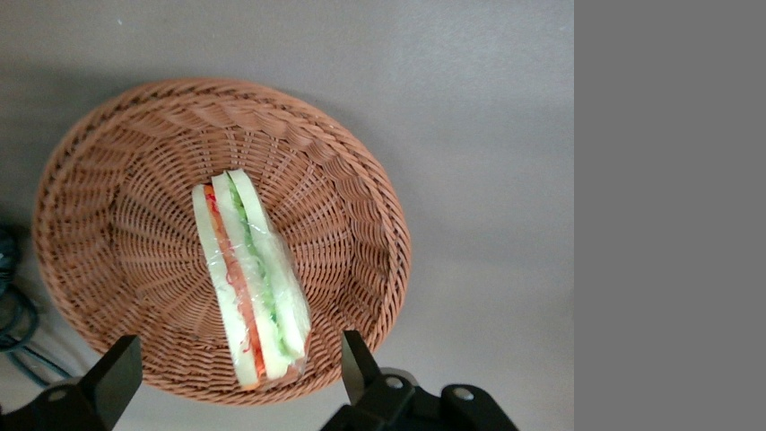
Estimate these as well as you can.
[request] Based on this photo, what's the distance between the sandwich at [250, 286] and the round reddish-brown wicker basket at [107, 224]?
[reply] ~0.16 metres
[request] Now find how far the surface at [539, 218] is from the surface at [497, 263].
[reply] Straight line: 0.05 metres.
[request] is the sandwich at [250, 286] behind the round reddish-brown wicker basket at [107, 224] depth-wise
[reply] No.
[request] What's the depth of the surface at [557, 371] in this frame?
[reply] 0.38 metres from the camera.
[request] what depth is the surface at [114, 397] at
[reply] It's 0.12 metres away.
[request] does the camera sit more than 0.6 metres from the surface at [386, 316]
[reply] No.
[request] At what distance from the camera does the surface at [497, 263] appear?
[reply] 0.32 metres or so.
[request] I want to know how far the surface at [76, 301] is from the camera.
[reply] Its depth is about 0.29 metres.
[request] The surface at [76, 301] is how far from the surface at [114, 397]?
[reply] My estimate is 0.21 metres.
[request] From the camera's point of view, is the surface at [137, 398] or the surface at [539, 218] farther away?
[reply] I think the surface at [137, 398].
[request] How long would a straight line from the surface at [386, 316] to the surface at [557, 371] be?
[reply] It's about 0.25 metres.
